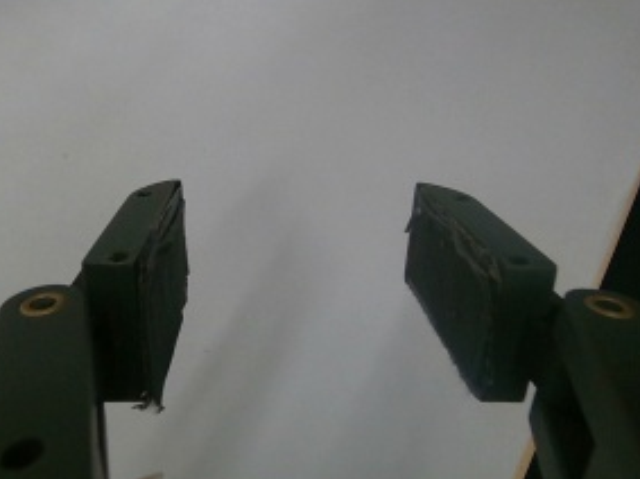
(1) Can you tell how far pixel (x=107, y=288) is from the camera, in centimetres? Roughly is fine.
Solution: Roughly 8 cm.
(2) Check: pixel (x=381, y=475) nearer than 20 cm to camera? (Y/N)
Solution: Y.
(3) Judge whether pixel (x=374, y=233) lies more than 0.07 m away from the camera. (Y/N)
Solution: Y.
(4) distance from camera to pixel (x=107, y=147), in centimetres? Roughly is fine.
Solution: Roughly 17 cm.
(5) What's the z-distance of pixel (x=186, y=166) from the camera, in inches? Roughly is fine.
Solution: Roughly 7 in.
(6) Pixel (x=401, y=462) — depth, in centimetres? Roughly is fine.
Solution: Roughly 16 cm.
